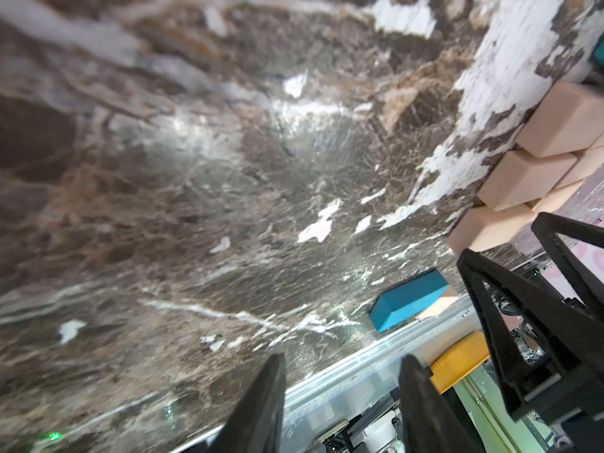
Looking through the camera, the teal block located at column 408, row 298 is about 20.8 centimeters away.
The lateral and vertical move bringing the gripper in line with the tan rectangle located at column 524, row 177 is 9.2 centimeters right and 3.4 centimeters up.
To reach the teal block located at column 408, row 298, the hand has to go right.
For the fingertips to be even with the tan rectangle located at column 524, row 177, the arm must advance 7.5 centimeters.
